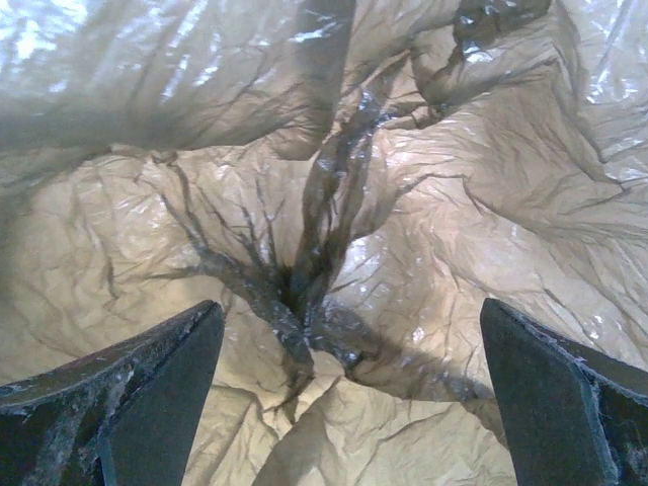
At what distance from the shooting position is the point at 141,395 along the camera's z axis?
0.096m

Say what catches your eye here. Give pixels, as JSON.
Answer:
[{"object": "crumpled film", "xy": [460, 223]}]

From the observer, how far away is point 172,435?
11.2 cm

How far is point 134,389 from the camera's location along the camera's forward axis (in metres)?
0.094

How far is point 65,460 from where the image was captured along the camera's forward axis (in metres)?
0.072

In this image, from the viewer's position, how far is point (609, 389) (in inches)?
2.81

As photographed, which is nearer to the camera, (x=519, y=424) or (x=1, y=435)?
(x=1, y=435)

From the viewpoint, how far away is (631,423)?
64mm

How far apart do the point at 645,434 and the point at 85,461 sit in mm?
90

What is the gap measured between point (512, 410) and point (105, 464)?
0.317 feet

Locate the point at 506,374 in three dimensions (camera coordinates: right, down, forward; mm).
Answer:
(52, 37, 119)

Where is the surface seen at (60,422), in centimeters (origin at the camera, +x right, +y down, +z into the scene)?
(-4.1, 2.8, 7.1)

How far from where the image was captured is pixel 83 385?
8.0 cm

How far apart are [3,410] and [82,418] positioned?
1.6cm

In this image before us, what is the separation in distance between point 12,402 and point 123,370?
0.86 inches

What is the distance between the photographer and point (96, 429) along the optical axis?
0.081 m

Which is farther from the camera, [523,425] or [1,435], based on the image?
[523,425]
